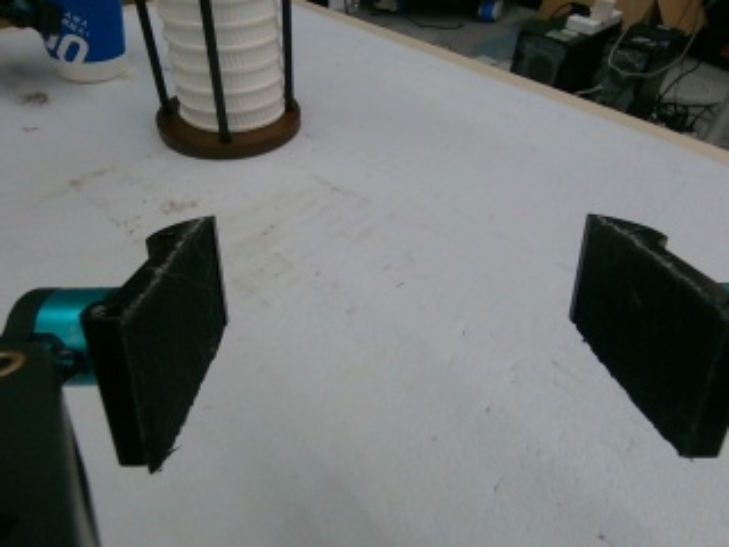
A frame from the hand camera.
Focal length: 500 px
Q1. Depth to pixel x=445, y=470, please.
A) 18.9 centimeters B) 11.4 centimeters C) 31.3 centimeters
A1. A

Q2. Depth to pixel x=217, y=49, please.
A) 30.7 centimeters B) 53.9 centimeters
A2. A

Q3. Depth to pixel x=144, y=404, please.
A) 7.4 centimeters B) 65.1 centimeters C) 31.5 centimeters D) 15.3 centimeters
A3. A

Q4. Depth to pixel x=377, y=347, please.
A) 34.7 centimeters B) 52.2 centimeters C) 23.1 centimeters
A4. C

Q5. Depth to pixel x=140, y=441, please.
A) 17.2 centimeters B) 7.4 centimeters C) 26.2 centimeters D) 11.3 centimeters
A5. B

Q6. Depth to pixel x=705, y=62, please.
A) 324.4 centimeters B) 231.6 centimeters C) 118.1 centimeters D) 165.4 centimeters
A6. B

